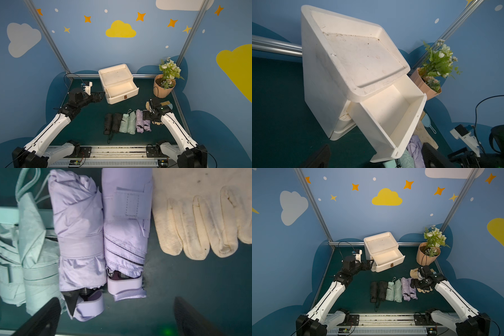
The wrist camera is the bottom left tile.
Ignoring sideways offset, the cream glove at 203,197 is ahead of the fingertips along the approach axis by 12.0 centimeters.
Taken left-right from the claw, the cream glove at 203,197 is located 12.4 centimeters to the right.
